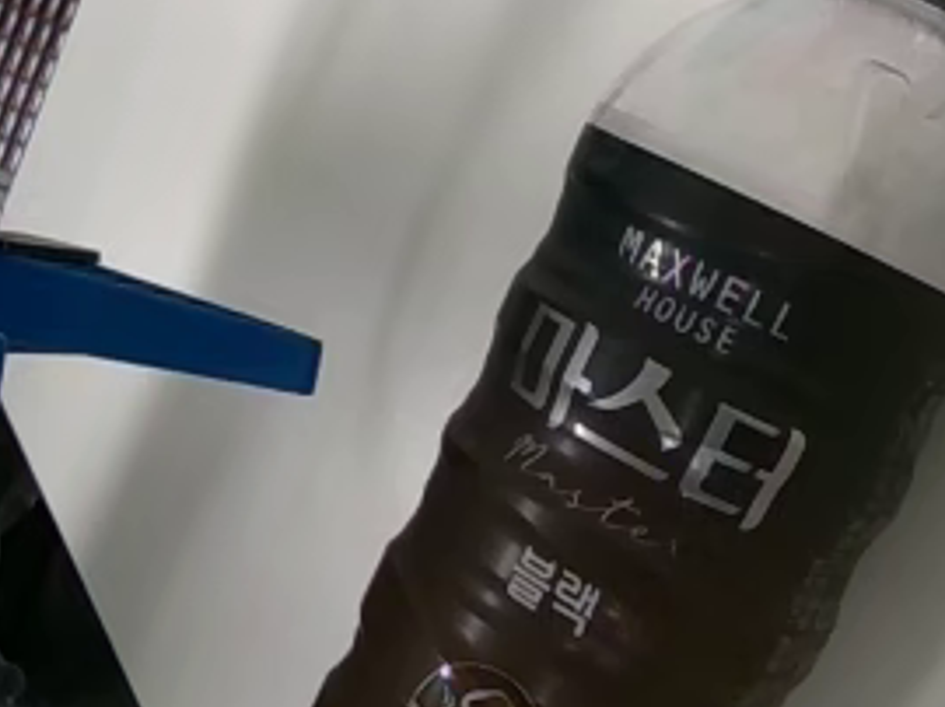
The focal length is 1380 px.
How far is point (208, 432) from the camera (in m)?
0.484
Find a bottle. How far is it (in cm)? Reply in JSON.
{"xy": [750, 306], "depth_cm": 18.4}
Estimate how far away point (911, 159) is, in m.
0.185
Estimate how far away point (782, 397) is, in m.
0.185
